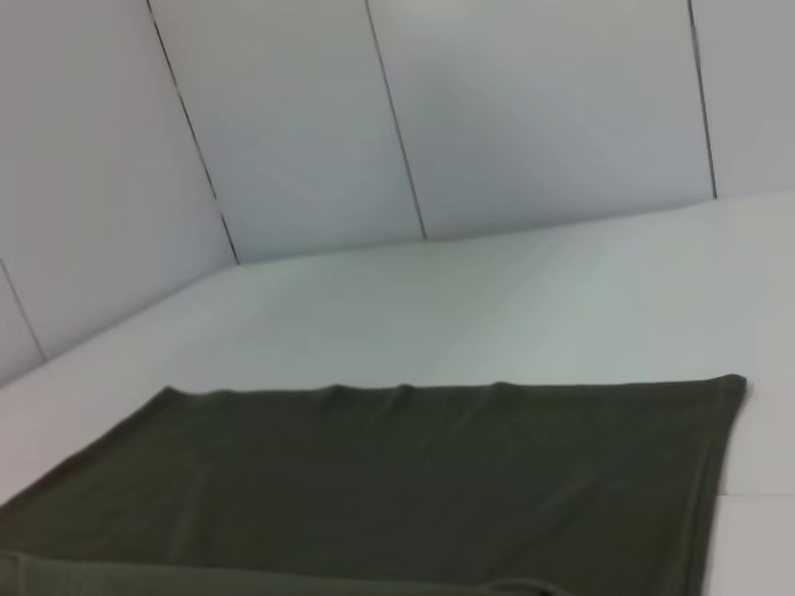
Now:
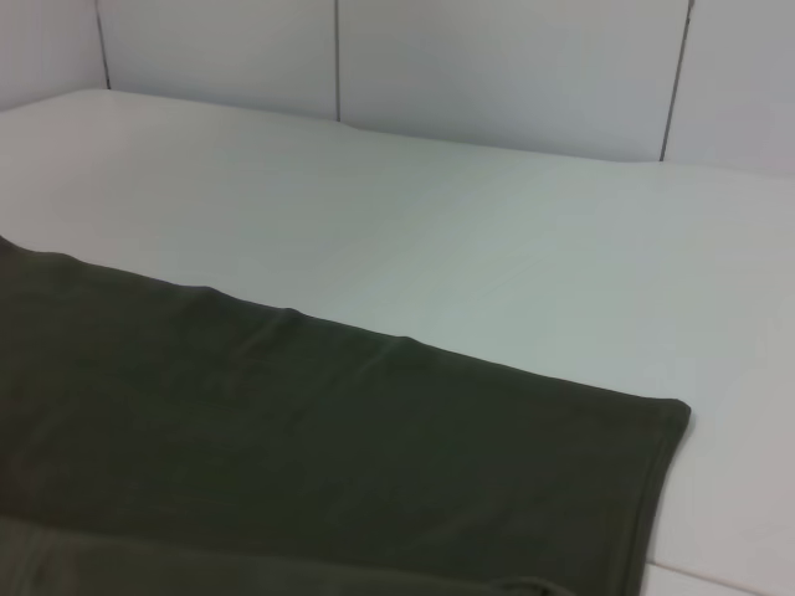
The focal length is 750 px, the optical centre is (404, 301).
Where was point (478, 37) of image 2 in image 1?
[521, 140]
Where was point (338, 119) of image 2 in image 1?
[425, 238]
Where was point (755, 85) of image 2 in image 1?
[775, 110]
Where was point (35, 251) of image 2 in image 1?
[204, 392]
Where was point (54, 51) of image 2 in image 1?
[190, 246]
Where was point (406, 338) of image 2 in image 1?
[499, 383]
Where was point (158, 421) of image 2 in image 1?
[315, 480]
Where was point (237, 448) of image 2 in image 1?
[376, 485]
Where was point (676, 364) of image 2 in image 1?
[734, 351]
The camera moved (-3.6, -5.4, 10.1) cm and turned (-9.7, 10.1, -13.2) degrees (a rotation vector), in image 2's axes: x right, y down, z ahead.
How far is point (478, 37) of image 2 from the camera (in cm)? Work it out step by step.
In image 1: (521, 140)
Lens distortion: small
Corrected for the turn = (521, 140) rotated by (9.7, -10.1, 13.2) degrees = (441, 23)
Disparity in x = 441 - 478 = -37 px
Pixels from centre = 441 - 404 = 37 px
Depth = (focal length · move right - pixels from centre · move ahead) / disparity = (750 · (-3.6) - 37 · 10.1) / (-37) = (-2700 - 373.7) / (-37) = -3073.7 / (-37) = 83.1 cm
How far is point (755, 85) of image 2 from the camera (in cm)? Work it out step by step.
In image 1: (775, 110)
Lens distortion: small
Corrected for the turn = (775, 110) rotated by (9.7, -10.1, 13.2) degrees = (682, 63)
Disparity in x = 682 - 755 = -73 px
Pixels from centre = 682 - 404 = 278 px
Depth = (focal length · move right - pixels from centre · move ahead) / disparity = (750 · (-3.6) - 278 · 10.1) / (-73) = (-2700 - 2807.8) / (-73) = -5507.8 / (-73) = 75.4 cm
